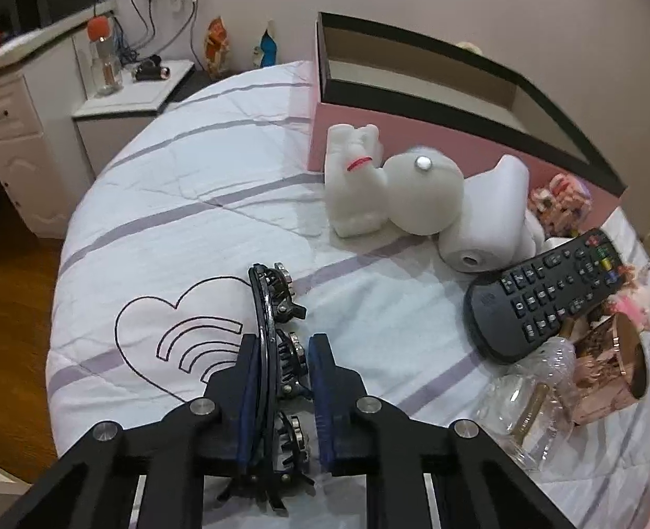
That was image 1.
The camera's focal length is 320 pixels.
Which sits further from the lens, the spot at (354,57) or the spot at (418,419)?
spot at (354,57)
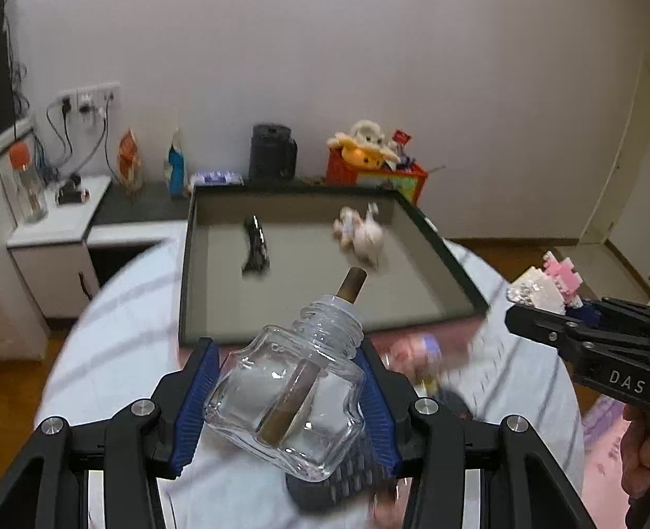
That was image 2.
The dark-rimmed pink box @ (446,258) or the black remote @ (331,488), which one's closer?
black remote
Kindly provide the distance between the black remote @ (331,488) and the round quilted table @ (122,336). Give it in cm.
21.9
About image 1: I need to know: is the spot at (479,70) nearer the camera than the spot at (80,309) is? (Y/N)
N
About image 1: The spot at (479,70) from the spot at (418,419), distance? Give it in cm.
41.1
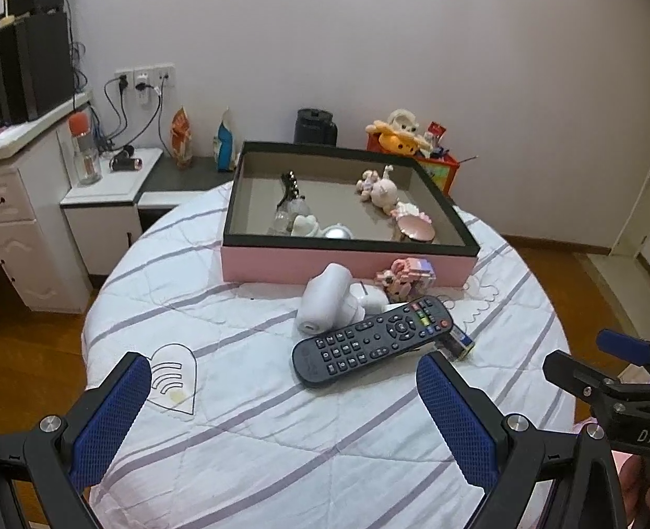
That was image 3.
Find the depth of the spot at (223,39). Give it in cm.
90.8
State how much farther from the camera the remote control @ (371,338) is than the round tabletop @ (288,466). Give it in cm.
7.3
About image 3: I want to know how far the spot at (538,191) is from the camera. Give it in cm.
158.9
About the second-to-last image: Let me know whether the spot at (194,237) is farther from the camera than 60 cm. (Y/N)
N
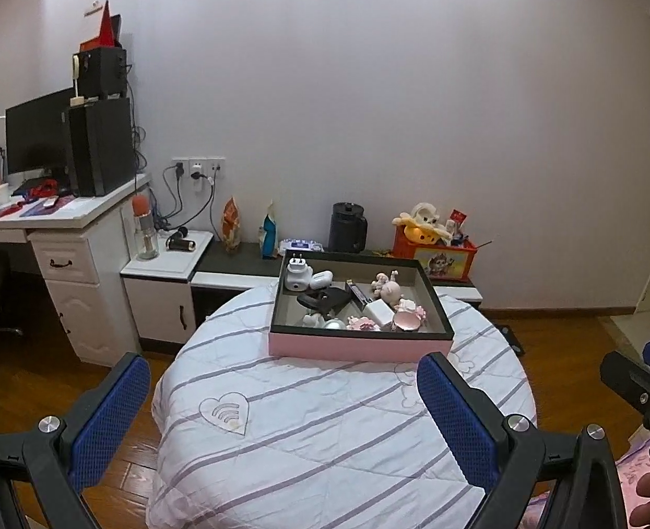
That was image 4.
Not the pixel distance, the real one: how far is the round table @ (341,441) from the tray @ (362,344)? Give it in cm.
15.0
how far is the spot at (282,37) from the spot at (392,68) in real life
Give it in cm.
46.1
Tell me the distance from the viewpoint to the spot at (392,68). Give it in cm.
113.2
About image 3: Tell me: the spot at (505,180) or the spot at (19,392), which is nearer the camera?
spot at (19,392)
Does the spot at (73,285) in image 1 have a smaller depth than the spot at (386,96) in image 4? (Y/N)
Y
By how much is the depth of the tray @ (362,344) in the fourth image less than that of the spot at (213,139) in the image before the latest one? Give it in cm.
70.0
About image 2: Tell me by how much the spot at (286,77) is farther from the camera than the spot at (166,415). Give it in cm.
91.5
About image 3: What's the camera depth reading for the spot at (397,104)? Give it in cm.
118.7
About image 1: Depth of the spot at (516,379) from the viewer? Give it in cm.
12.8
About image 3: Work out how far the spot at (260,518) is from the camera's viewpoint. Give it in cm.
16.4
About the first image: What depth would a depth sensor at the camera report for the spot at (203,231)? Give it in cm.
14.3
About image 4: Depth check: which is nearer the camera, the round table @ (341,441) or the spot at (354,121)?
round table @ (341,441)
